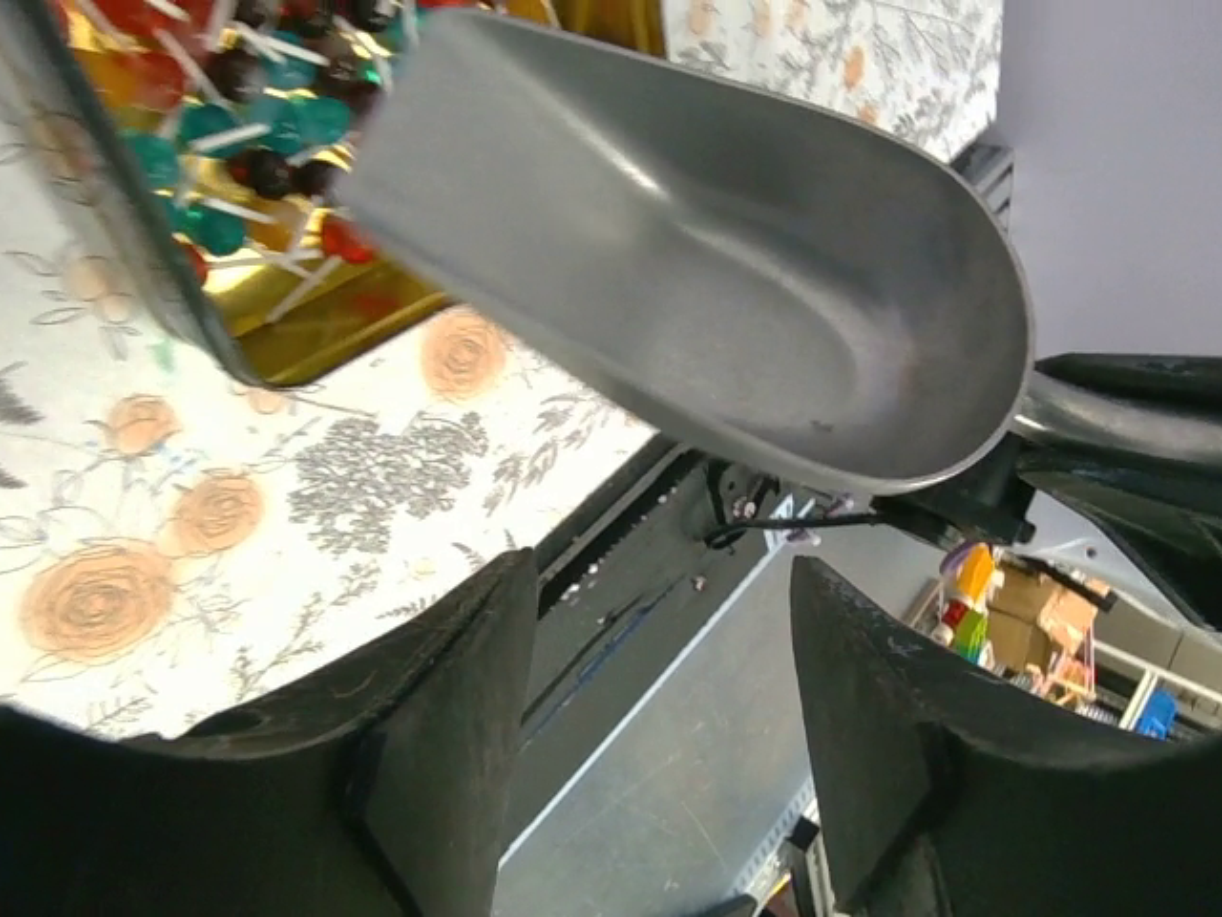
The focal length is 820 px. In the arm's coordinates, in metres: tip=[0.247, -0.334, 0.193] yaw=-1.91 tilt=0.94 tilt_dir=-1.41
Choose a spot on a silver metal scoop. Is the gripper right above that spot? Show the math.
Silver metal scoop: pixel (734, 253)
Spot straight below the gripper: (254, 372)
Gap right in the picture ≈ 0.050 m
Gap up in the picture ≈ 0.045 m
Picture right, in the arm's axes = (cos(yaw), sin(yaw)) = (cos(-1.91), sin(-1.91)) = (-0.333, -0.943)
Picture up, in the arm's axes = (-sin(yaw), cos(yaw)) = (0.943, -0.333)
Move = gap right × picture right + gap up × picture up = 0.050 × (-0.333, -0.943) + 0.045 × (0.943, -0.333) = (0.026, -0.062) m
Goal = tip + move = (0.247, -0.334) + (0.026, -0.062) = (0.273, -0.396) m
Distance to move = √(0.026² + (-0.062)²) = 0.067 m
Lined up (within 0.02 m)? 0.067 ≥ 0.02, so no
